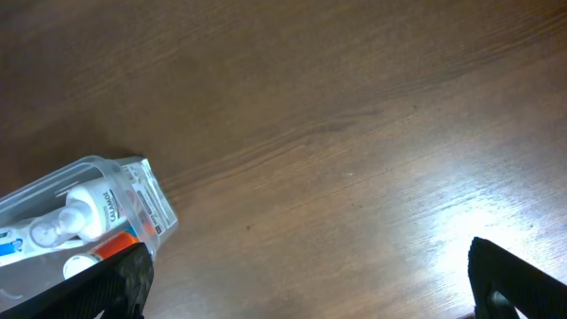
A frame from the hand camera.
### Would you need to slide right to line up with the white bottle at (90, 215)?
no

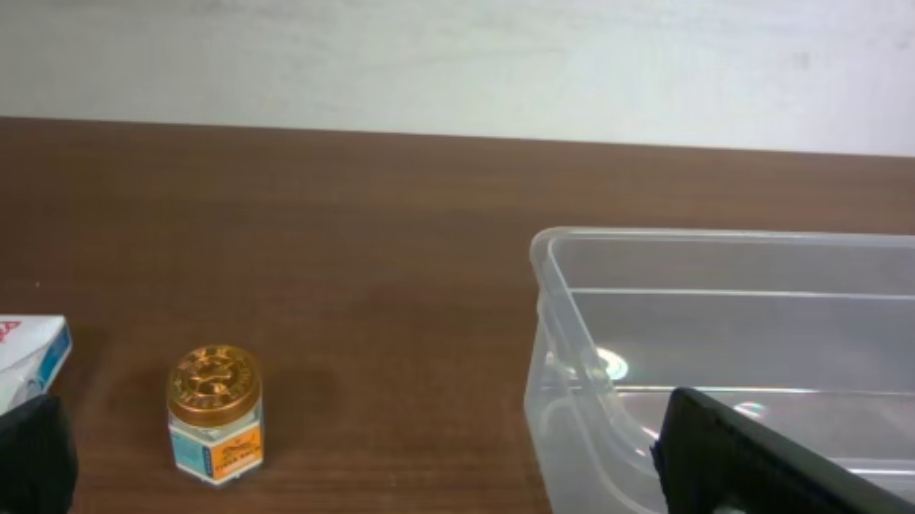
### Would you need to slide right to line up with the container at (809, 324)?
yes

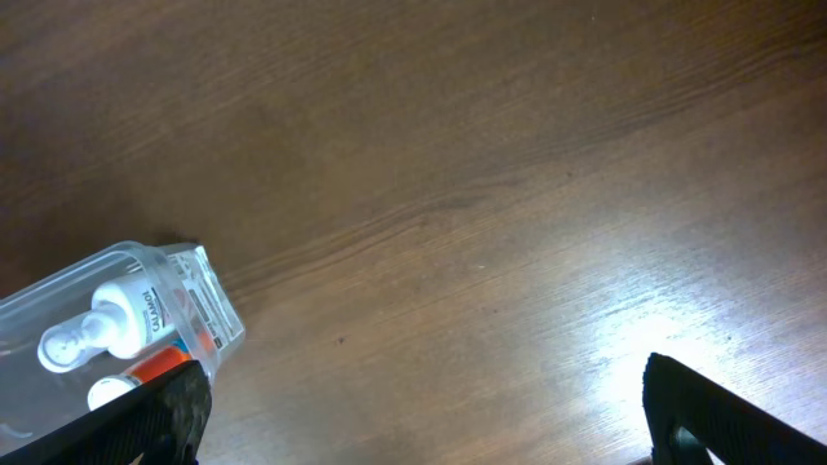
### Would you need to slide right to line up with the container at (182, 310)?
no

